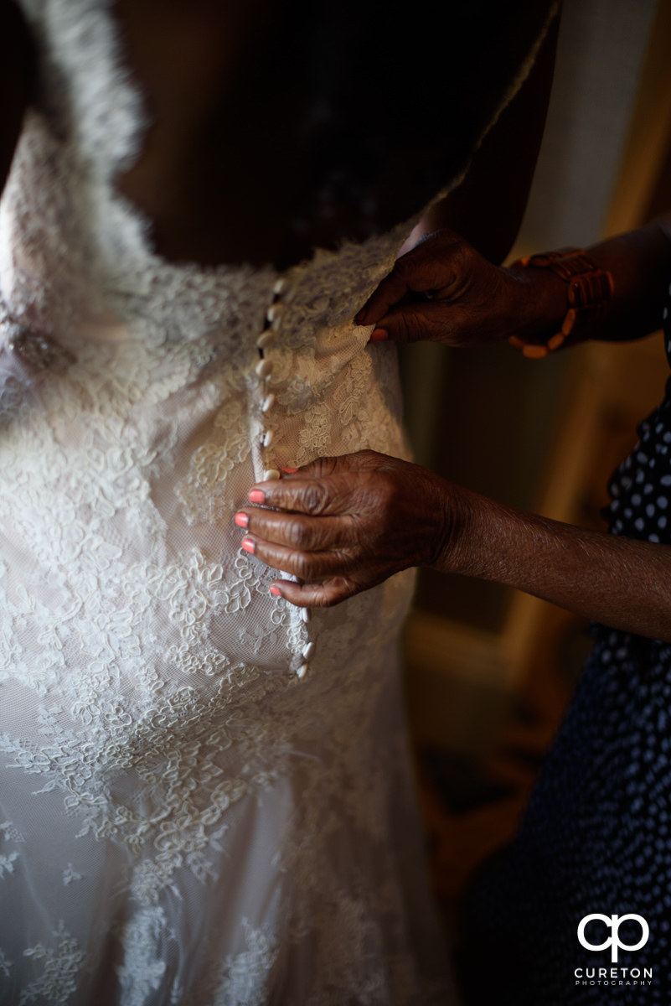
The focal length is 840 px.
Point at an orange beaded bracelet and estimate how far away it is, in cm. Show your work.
Pixel: (578, 295)
Endpoints: (539, 358), (585, 255)
Span in pixels = √((585 − 539)² + (358 − 255)²) = 113 px
Physical span ≈ 7.2 cm
Depth = focal length × physical span ÷ span in pixels = 840 × 7.2 ÷ 113 = 53.5 cm
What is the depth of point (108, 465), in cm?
37.6
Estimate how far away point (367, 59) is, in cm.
31.8
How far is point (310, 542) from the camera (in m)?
0.385
